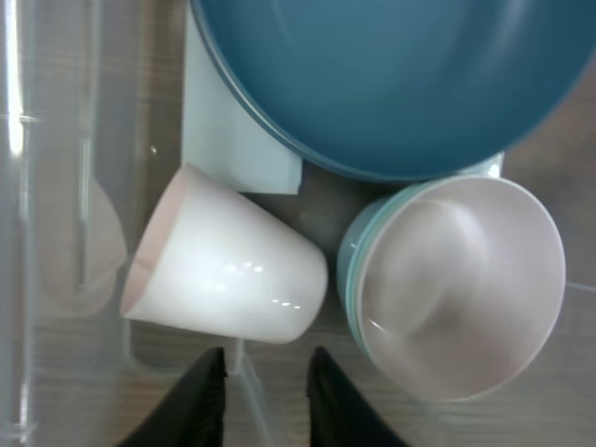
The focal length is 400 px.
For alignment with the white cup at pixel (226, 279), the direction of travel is left.
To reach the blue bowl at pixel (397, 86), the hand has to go right.
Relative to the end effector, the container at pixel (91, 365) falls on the left.
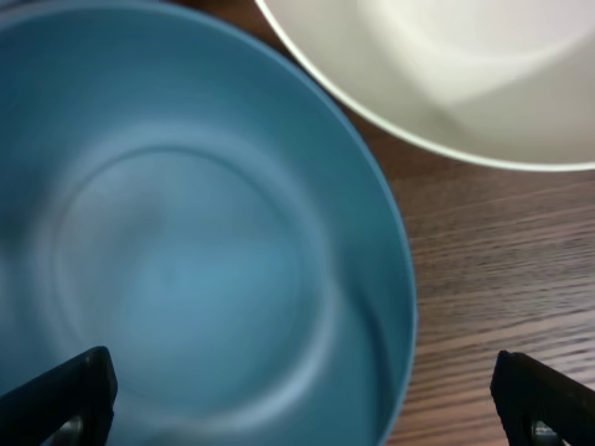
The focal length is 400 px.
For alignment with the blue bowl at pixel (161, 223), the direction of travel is left.
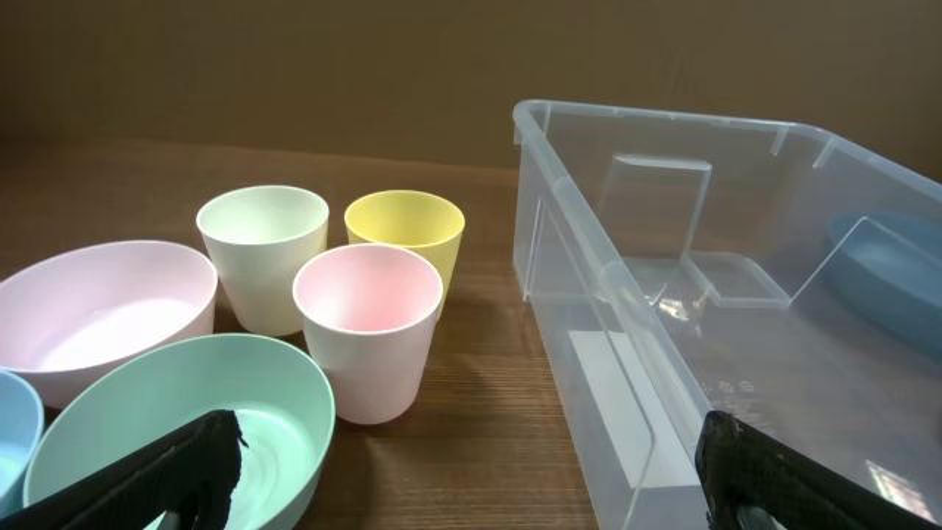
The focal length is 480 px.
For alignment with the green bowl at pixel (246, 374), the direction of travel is left.
